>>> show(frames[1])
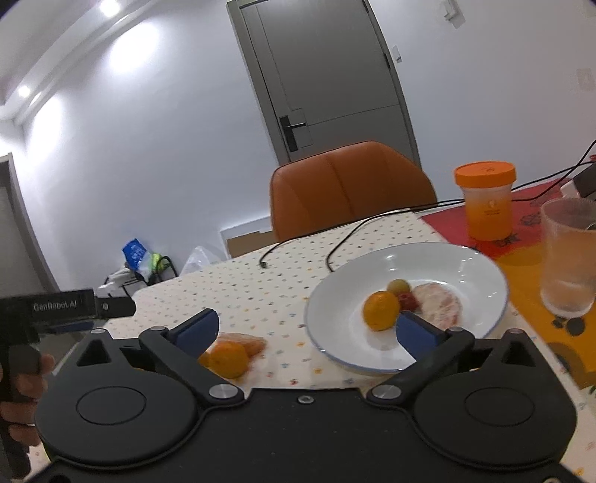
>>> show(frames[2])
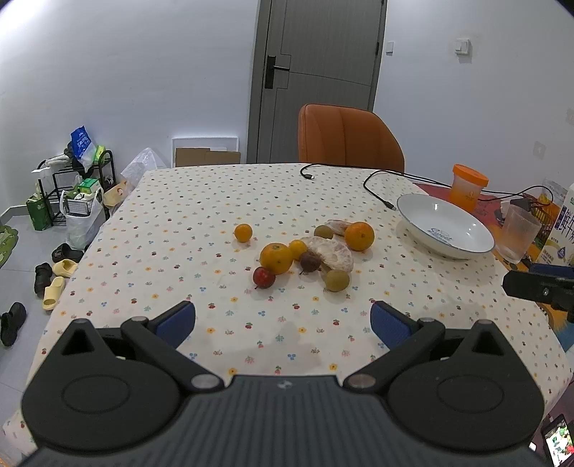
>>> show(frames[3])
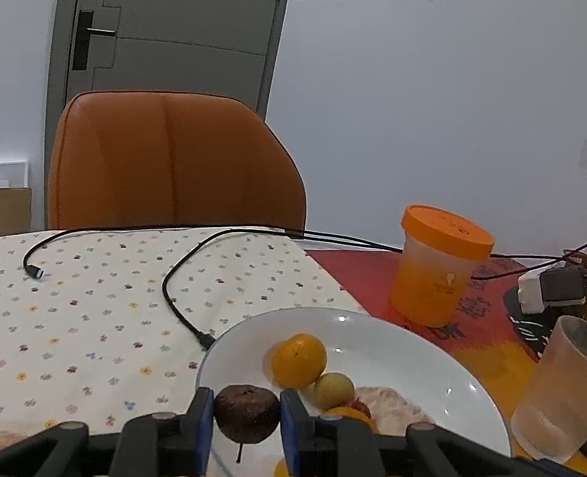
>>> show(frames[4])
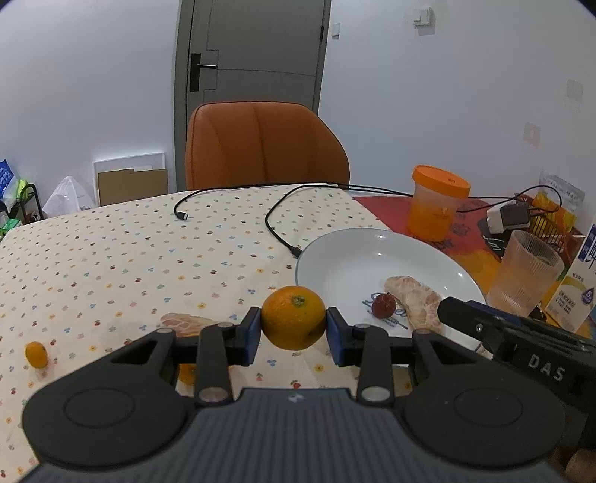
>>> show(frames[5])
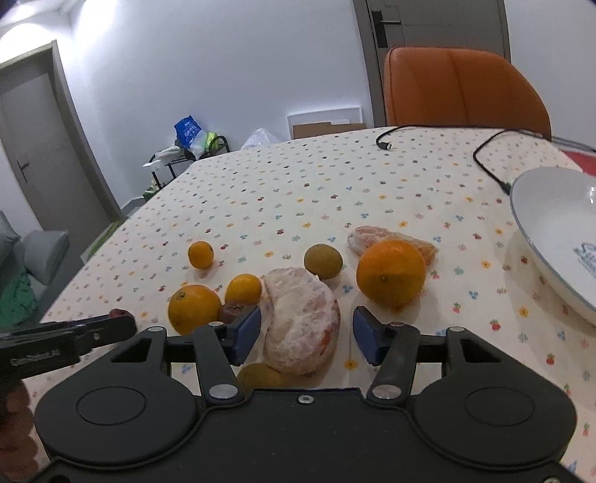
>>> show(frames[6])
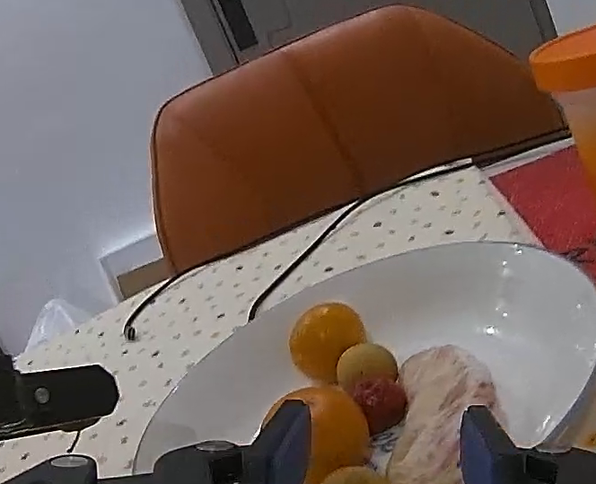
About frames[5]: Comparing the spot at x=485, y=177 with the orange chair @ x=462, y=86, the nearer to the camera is the spot at x=485, y=177.
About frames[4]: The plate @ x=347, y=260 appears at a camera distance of 31.8 cm.
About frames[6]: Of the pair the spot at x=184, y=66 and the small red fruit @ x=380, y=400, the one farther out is the spot at x=184, y=66.
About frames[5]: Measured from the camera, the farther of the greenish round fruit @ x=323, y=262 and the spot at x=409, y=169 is the spot at x=409, y=169.
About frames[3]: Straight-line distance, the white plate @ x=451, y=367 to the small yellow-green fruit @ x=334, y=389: 10.2 cm.
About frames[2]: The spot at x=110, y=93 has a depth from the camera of 132.3 cm.
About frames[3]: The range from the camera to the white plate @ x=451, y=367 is 29.7 cm.
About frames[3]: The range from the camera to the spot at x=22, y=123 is 129.2 cm.
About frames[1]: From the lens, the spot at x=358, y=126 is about 160.0 cm away.
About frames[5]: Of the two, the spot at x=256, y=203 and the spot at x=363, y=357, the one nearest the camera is the spot at x=363, y=357.
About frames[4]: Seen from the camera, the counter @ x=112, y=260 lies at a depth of 29.4 cm.
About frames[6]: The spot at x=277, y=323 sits 35.6 cm from the camera.
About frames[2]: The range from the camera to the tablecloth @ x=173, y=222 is 39.2 cm.
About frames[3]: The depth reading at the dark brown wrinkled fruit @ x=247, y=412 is 12.4 cm.
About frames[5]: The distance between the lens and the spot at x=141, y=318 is 20.7 cm.
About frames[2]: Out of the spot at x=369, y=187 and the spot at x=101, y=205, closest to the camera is the spot at x=369, y=187.
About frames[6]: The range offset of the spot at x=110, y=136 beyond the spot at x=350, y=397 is 152.2 cm.
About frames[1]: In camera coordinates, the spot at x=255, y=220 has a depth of 180.6 cm.
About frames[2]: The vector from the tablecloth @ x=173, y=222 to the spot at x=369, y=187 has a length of 43.9 cm.
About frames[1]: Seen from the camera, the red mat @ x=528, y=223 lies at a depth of 35.9 cm.
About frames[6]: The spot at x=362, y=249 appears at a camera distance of 49.2 cm.
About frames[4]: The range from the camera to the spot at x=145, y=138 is 134.1 cm.
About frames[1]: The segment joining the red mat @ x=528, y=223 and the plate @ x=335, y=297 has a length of 35.9 cm.
